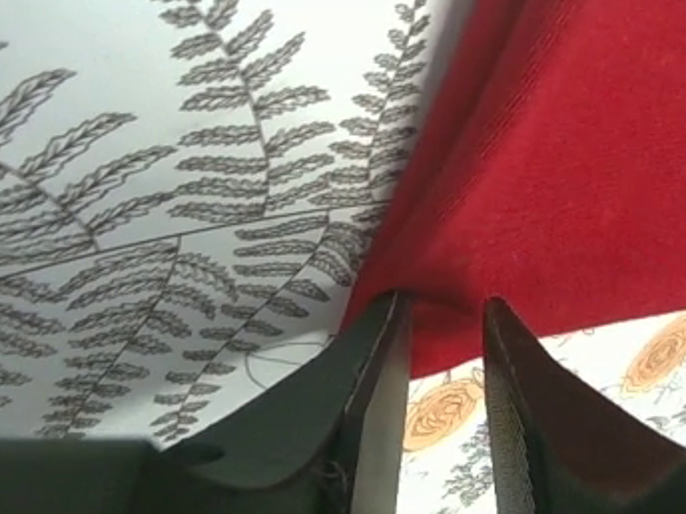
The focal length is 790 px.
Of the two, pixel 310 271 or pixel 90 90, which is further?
pixel 310 271

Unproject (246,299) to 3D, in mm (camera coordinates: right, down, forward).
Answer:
(-16, 7, 134)

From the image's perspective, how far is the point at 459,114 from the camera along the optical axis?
4.98 inches

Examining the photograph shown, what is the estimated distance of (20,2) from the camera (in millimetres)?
86

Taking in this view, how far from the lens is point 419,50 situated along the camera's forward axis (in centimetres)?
11.7

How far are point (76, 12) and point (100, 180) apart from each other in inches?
0.92

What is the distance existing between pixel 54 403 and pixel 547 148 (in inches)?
3.61

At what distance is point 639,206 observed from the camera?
16.7cm

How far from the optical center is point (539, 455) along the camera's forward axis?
0.242 feet

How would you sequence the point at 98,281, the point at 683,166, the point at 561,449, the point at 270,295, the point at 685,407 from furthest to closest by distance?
1. the point at 685,407
2. the point at 683,166
3. the point at 270,295
4. the point at 98,281
5. the point at 561,449

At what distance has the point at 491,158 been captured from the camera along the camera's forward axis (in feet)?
0.427

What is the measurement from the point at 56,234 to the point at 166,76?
26 millimetres

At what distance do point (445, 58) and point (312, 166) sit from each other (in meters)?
0.027

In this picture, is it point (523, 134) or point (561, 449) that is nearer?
point (561, 449)

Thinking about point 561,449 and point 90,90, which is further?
point 90,90

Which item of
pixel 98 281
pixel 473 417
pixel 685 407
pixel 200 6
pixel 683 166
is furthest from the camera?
pixel 685 407

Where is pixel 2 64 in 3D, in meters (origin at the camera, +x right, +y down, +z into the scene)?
(-0.037, -0.021, 0.089)

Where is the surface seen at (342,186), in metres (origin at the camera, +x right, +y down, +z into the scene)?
(0.000, -0.012, 0.128)

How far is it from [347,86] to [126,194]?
34 millimetres

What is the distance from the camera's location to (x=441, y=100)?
12.3 centimetres

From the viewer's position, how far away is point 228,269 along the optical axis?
12.8 centimetres

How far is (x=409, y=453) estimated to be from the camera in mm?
206

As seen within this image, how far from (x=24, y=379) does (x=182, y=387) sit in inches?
1.08
